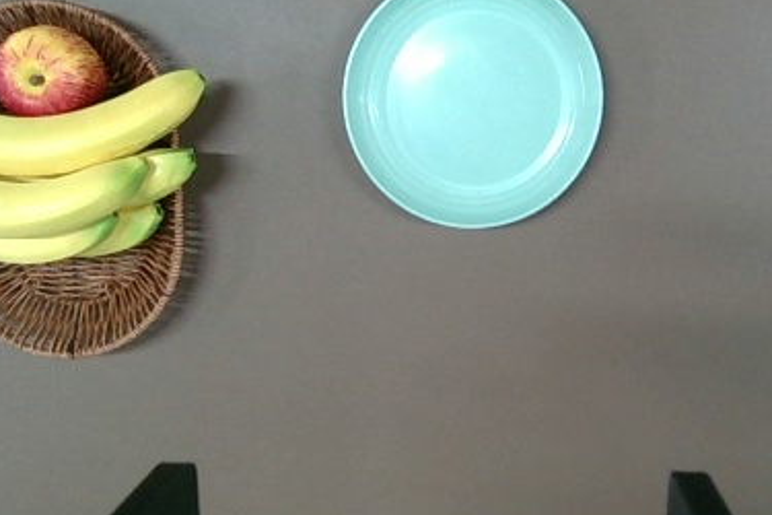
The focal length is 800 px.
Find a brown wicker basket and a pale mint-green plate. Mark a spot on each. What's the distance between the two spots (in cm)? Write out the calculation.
Brown wicker basket: pixel (66, 310), depth ≈ 65.3 cm
Pale mint-green plate: pixel (472, 99), depth ≈ 63.0 cm
Gap across the image ≈ 37.4 cm
Depth gap = 65.3 - 63.0 = 2.3 cm
Total distance = √(gap across the image² + depth gap²) = √(37.4² + 2.3²) = 37.5 cm
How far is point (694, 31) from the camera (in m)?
0.624
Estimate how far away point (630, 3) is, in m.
0.622
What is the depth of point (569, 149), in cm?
62.5
